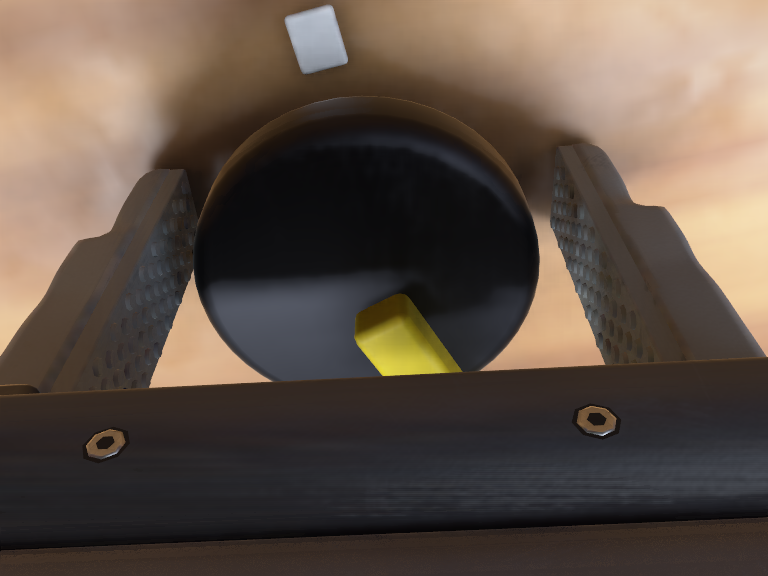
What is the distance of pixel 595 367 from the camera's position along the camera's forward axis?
7.8cm

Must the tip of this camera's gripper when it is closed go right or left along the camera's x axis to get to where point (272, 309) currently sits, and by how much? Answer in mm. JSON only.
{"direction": "left", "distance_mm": 19}

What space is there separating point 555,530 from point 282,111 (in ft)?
0.374

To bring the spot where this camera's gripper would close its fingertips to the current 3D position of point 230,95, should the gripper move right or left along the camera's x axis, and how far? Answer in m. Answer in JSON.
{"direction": "left", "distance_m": 0.030}

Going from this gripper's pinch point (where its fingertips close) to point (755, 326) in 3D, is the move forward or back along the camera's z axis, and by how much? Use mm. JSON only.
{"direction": "forward", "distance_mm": 25}

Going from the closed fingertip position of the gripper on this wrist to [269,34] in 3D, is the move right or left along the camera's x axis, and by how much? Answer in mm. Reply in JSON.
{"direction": "left", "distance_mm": 21}

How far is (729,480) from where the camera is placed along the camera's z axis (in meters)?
0.064

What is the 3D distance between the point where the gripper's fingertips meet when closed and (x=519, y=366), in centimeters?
6.7

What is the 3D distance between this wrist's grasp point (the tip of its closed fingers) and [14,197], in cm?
8.3

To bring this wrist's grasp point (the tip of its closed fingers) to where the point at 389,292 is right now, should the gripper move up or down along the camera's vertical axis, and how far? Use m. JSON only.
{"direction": "down", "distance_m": 0.022}

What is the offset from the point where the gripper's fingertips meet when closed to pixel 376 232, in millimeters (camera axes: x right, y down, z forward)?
(1, 11, -34)

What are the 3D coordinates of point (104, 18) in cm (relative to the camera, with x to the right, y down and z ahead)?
(-5.6, -5.4, 14.0)

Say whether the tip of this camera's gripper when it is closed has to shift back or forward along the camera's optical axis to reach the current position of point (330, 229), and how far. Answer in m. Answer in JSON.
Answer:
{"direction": "back", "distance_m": 0.034}

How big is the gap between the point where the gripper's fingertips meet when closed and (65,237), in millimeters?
75

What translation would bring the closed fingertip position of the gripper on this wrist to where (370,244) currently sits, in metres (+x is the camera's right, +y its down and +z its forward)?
(0.000, 0.013, -0.032)

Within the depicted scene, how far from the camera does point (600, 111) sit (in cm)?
15.2

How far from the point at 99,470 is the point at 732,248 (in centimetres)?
15.6

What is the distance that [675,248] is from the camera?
11.8cm

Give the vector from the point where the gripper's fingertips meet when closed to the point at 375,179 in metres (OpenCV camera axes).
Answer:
(0.001, 0.002, -0.040)
